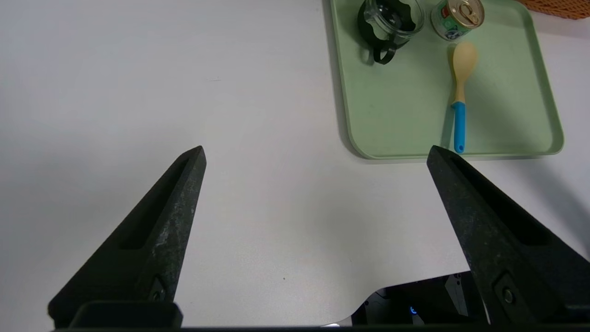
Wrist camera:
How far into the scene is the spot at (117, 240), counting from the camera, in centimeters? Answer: 7.6
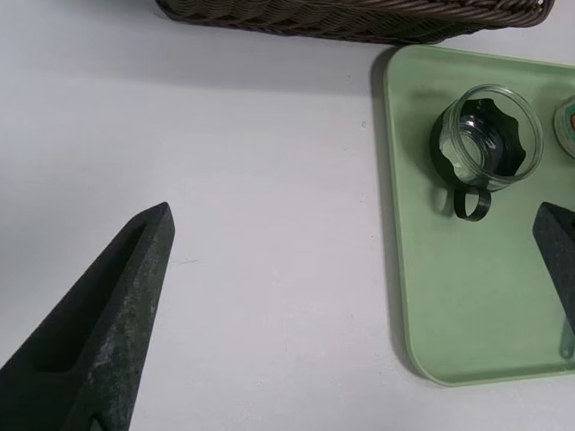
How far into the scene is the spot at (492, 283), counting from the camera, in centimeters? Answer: 37.3
